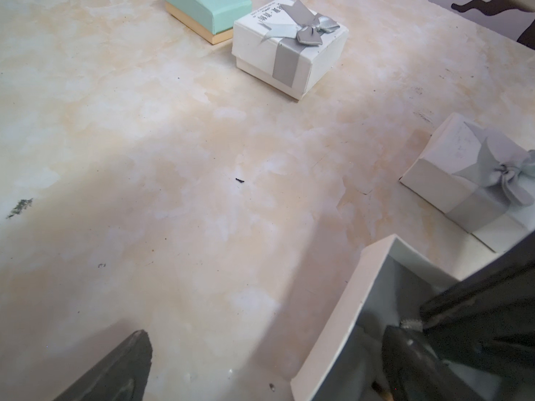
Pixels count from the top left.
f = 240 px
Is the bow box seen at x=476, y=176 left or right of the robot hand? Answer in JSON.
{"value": "right"}
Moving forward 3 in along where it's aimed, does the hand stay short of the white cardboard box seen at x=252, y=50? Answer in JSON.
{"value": true}
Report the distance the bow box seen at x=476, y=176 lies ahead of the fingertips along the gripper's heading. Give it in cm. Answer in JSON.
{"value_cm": 8.6}
